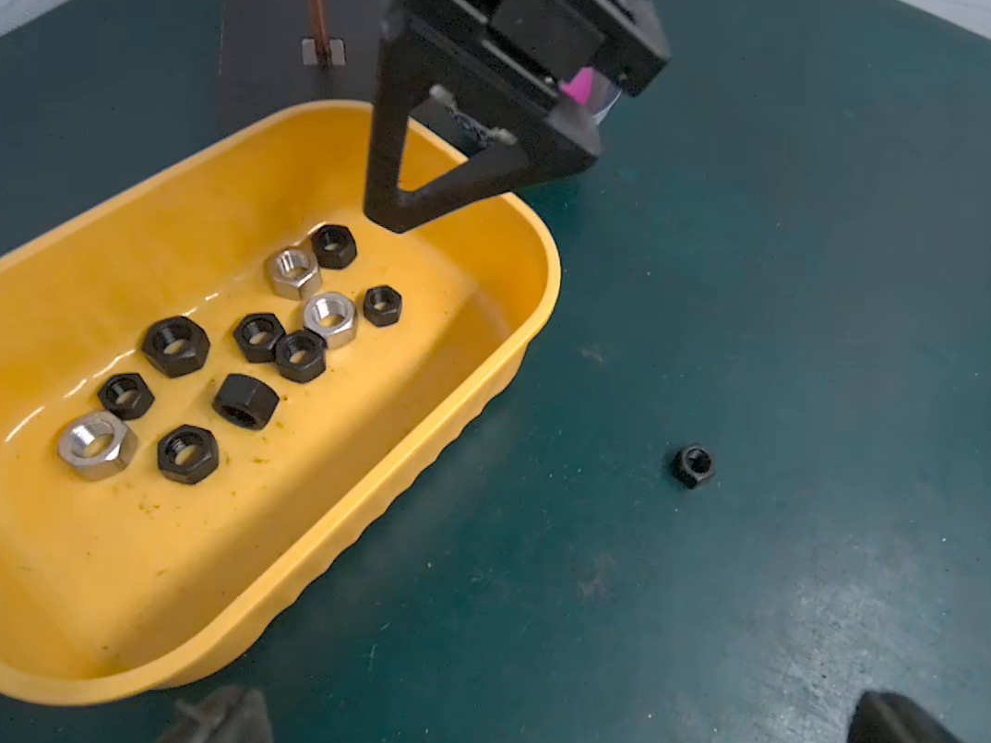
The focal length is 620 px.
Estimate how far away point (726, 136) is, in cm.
44.3
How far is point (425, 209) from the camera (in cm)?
22.1
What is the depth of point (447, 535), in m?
0.27
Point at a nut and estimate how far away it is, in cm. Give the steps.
Position in the image: (99, 446)
Edges: (74, 421), (122, 469)
Size in pixels = √((122 - 74)² + (469 - 421)²) = 68 px
Actual size ≈ 2.8 cm
Depth = focal length × actual size / size in pixels = 620 × 2.8 / 68 = 25.5 cm
